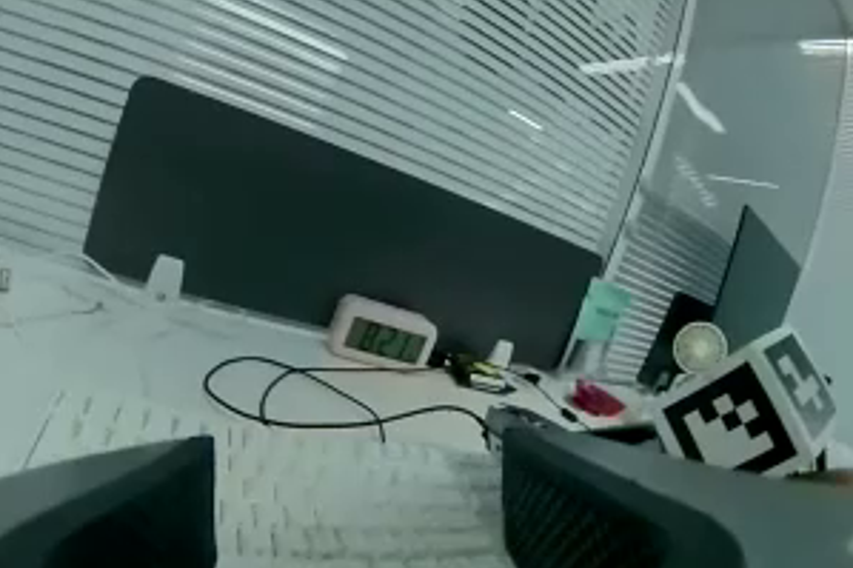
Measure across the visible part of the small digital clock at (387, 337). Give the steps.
Actual size ≈ 13.6 cm
Edges: (334, 321), (430, 350)
Size in pixels = √((430 − 334)² + (350 − 321)²) = 100 px
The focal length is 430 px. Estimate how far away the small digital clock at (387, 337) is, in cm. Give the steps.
Depth = focal length × actual size ÷ size in pixels = 430 × 13.6 ÷ 100 = 58.5 cm
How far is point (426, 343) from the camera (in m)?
0.567
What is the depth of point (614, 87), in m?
0.759
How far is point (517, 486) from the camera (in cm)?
8.6
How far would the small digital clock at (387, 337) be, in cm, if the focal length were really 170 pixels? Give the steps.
Depth = focal length × actual size ÷ size in pixels = 170 × 13.6 ÷ 100 = 23.1 cm
